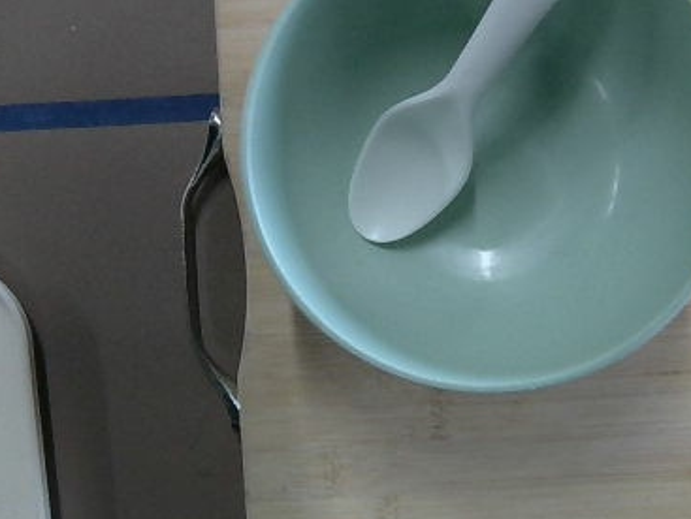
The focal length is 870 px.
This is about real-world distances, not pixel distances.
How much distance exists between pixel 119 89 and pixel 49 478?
0.497 ft

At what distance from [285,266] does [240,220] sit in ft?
0.293

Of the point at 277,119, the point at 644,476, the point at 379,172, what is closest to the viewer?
the point at 277,119

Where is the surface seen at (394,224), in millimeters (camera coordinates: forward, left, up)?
(280, -16, 11)

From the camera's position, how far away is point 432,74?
11.21 inches

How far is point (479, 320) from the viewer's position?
26.8cm

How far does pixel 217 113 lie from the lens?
12.65 inches

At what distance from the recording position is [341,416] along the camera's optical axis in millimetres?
310

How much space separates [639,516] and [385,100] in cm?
17.1

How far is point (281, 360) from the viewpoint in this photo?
0.312 metres

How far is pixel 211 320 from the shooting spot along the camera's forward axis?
33.1 centimetres

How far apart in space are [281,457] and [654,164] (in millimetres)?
162

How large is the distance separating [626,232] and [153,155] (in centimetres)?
17.6

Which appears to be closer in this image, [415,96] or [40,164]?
[415,96]

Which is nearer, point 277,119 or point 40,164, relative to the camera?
point 277,119

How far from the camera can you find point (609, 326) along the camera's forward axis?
241mm

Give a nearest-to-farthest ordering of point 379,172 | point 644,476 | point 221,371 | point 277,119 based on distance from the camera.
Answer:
point 277,119 → point 379,172 → point 644,476 → point 221,371

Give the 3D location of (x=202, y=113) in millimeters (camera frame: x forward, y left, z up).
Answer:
(331, 54, 55)

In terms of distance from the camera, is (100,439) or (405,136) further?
(100,439)

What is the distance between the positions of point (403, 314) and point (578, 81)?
0.305 feet

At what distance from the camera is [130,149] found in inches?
13.16

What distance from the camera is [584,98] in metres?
0.274

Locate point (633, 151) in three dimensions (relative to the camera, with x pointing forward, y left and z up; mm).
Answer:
(263, -88, 33)
